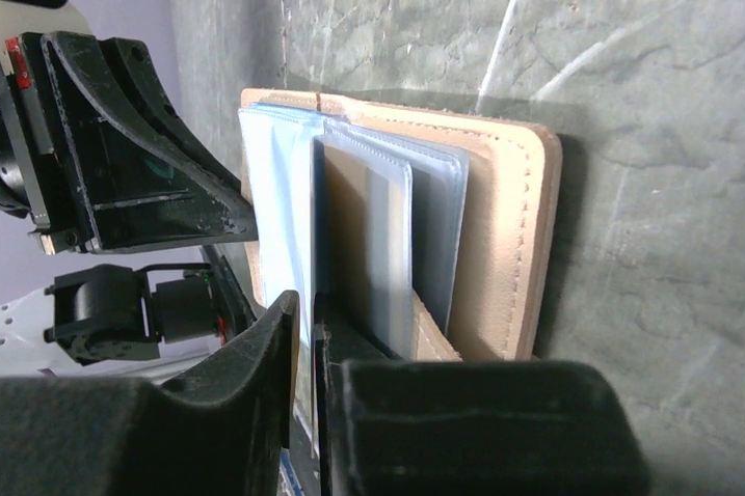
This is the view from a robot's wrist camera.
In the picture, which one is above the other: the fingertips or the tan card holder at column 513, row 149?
In the picture, the tan card holder at column 513, row 149 is above the fingertips.
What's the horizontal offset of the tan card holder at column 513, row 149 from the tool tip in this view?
Around 3.7cm right.
